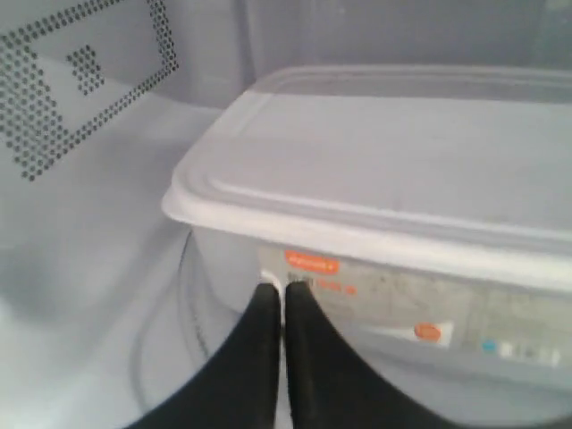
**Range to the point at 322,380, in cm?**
The point at 322,380 sits about 7.2cm away.

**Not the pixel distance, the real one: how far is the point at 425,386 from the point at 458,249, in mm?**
Close to 61mm.

